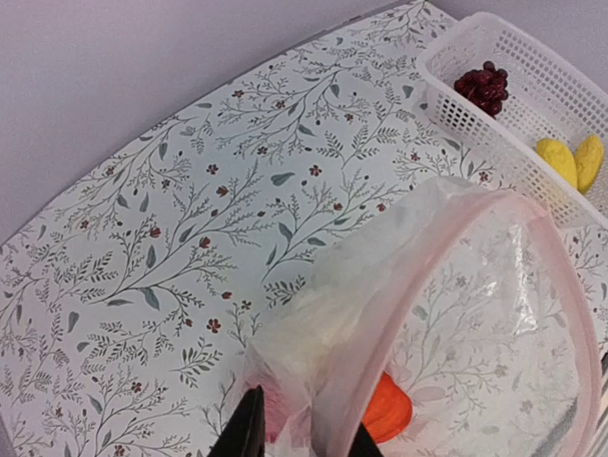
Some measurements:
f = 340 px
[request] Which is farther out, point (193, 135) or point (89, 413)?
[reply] point (193, 135)
